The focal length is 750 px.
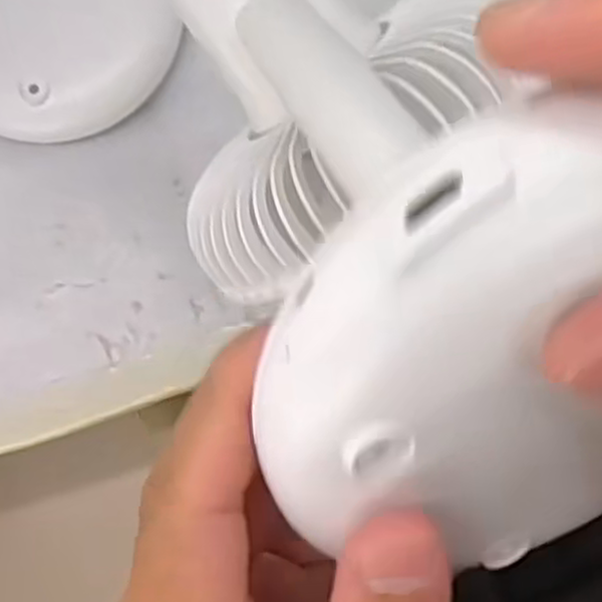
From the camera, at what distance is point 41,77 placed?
1.064 ft

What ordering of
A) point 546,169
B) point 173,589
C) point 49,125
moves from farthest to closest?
1. point 49,125
2. point 173,589
3. point 546,169

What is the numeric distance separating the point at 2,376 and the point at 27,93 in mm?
119

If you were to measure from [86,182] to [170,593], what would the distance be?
0.235 metres

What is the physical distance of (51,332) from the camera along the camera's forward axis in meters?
0.340

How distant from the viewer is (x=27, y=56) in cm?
32.6

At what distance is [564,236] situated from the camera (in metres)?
0.102

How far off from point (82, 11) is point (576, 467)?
10.84 inches

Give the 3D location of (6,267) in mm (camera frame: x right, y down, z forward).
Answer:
(-119, -12, 335)

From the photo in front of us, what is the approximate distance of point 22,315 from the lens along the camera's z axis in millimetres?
341

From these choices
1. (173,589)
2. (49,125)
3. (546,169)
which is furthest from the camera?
(49,125)

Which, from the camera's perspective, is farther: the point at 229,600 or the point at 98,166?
the point at 98,166

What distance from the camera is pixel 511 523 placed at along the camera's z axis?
0.147 meters

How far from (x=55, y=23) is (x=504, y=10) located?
268 mm

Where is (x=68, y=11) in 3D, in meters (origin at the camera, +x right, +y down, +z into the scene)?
(-0.089, -0.112, 0.329)

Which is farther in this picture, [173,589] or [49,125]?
[49,125]

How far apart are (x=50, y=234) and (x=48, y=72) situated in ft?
0.204

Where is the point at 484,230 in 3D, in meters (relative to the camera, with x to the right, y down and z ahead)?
(0.024, -0.009, 0.098)

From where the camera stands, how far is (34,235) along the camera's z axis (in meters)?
0.331

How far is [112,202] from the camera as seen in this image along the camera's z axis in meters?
0.333

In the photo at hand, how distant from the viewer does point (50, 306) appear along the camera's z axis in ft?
1.107

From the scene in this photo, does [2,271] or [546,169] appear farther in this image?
[2,271]
